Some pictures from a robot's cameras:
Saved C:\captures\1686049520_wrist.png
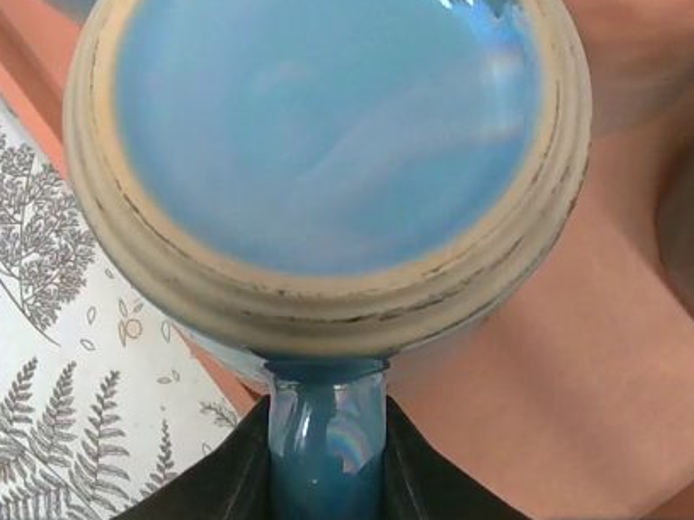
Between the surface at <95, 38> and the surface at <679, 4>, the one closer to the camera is the surface at <95, 38>.
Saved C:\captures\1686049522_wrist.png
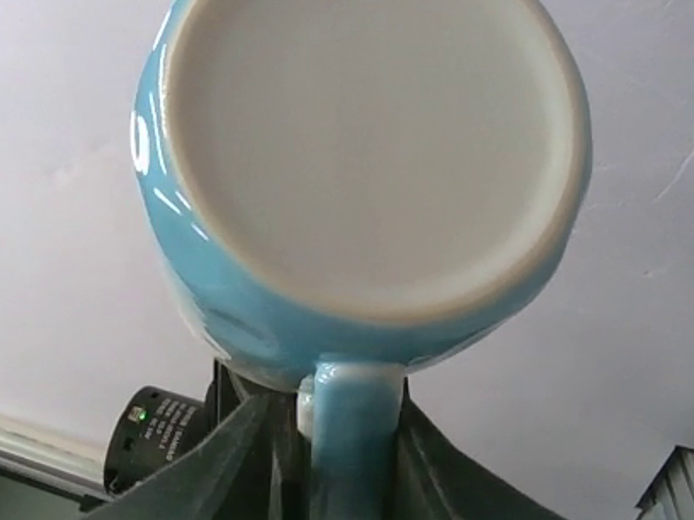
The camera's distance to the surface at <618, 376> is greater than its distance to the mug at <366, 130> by 556 mm.
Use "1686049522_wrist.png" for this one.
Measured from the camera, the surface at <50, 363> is 813 mm away.
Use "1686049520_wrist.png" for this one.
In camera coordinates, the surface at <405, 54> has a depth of 101 mm.
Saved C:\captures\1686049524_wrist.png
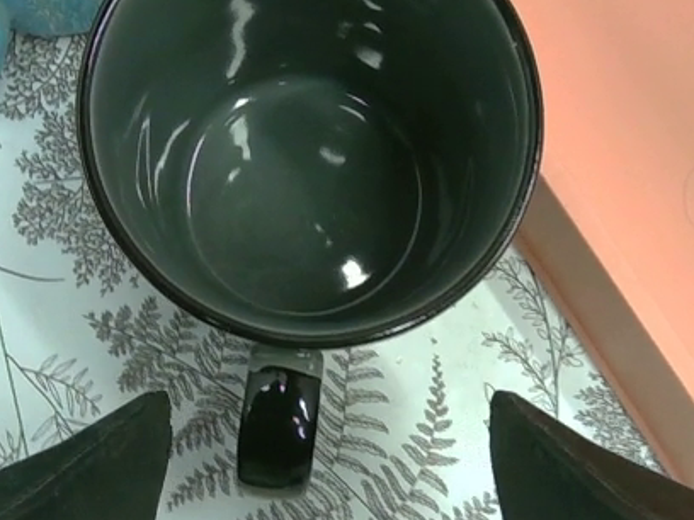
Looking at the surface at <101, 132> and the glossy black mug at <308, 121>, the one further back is the glossy black mug at <308, 121>.
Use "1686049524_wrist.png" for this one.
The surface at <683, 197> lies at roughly 213 mm from the camera.
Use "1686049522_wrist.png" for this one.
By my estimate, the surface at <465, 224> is 109 mm from the camera.
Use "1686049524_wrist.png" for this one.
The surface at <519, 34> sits 137 mm from the camera.
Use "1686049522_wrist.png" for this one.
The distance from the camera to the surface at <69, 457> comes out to 846 mm.
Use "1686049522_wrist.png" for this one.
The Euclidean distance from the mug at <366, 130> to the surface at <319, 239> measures 20 mm.
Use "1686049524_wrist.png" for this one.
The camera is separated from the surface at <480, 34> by 145 mm.
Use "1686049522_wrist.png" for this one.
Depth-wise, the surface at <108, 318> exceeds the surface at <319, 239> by 660 mm.
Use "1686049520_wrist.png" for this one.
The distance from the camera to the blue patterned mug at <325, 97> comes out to 99 mm.
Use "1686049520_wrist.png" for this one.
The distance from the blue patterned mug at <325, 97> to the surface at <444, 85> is 17 mm.
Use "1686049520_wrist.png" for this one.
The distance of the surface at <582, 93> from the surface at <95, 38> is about 74 mm.
